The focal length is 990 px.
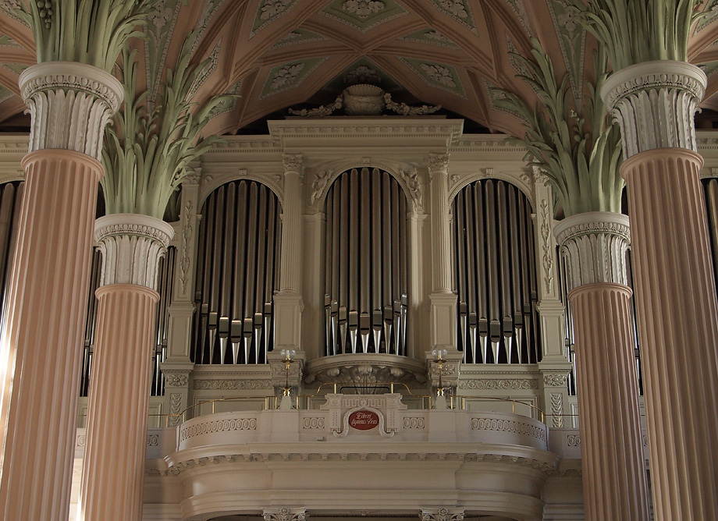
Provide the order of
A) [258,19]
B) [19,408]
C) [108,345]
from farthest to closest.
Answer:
[258,19] → [108,345] → [19,408]

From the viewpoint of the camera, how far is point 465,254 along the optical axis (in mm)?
21578

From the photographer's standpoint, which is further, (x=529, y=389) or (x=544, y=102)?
(x=529, y=389)

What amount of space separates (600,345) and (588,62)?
15.5 ft

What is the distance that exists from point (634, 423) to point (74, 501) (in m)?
9.56

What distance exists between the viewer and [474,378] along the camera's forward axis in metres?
20.3

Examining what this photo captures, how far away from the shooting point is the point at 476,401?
20.3 m

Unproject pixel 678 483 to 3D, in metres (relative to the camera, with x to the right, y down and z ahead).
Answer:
(3.53, 2.46, 10.97)

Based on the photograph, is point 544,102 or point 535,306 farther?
point 535,306

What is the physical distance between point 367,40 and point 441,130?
2578mm

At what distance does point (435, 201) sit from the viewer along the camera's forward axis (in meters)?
21.8

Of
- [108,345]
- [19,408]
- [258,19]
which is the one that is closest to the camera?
[19,408]

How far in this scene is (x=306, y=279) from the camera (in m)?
21.4

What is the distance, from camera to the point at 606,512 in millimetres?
15117

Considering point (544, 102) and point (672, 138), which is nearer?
point (672, 138)

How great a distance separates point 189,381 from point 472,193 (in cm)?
749

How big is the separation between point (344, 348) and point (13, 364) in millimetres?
9606

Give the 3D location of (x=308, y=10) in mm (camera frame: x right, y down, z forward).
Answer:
(-1028, -5107, 20281)

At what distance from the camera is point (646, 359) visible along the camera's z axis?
11.7m

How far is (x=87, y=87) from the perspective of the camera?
12906mm

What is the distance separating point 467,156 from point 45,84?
1168 cm

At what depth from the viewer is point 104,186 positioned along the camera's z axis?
56.3 ft

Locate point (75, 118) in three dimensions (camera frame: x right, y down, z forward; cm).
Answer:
(-363, -181, 1270)
